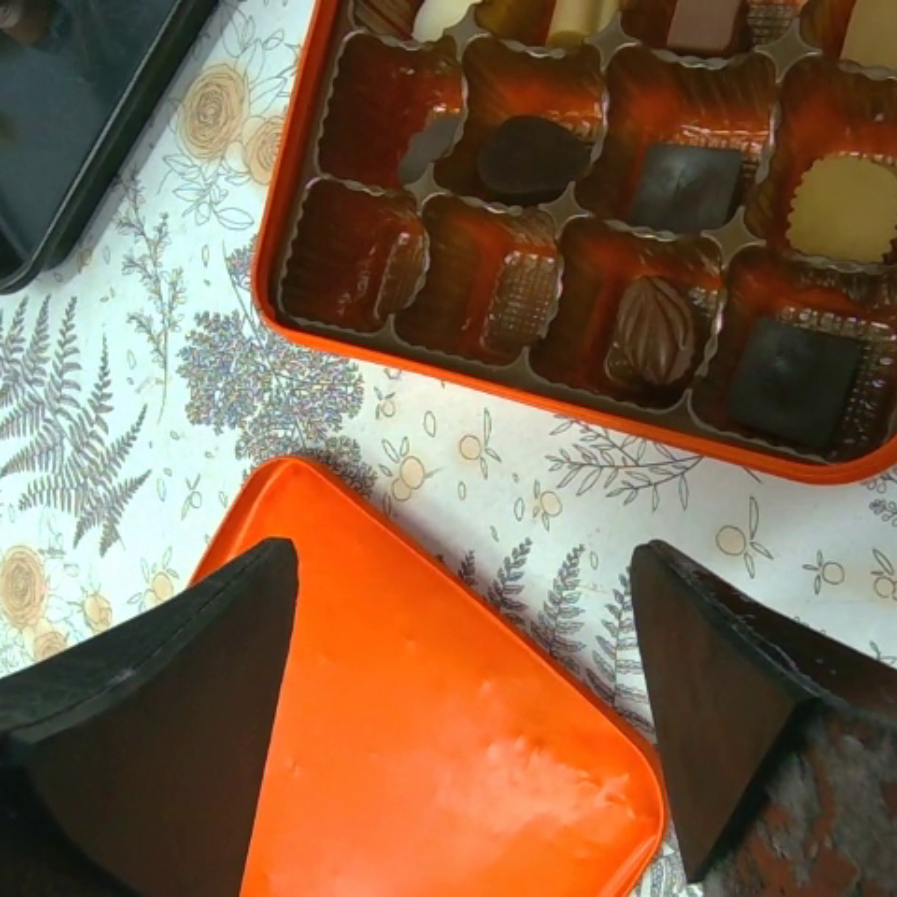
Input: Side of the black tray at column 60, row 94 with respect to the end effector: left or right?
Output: left
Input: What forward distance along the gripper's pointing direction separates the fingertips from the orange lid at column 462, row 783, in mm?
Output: 5
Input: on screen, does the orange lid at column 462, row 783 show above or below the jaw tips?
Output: below
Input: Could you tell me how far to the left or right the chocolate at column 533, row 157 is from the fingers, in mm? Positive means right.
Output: 19
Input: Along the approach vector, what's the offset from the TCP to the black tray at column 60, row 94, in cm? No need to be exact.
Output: 29
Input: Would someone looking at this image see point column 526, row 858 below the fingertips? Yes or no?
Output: yes
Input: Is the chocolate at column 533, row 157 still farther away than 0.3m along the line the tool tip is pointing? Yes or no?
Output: no
